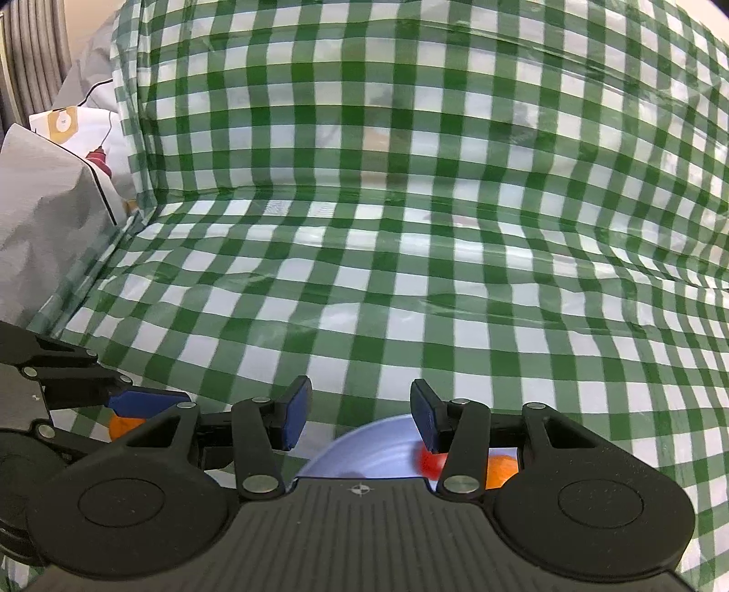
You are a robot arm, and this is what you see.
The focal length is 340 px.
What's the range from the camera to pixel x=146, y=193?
16.0 inches
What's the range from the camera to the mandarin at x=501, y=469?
7.3 inches
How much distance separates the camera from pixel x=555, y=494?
1.9 inches
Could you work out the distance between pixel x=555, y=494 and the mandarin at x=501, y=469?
6.5 inches
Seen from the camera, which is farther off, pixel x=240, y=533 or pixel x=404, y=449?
pixel x=404, y=449
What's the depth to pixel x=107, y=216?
15.1 inches
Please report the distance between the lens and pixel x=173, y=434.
3.0 inches
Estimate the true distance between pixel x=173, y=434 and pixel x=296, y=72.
16.5 inches
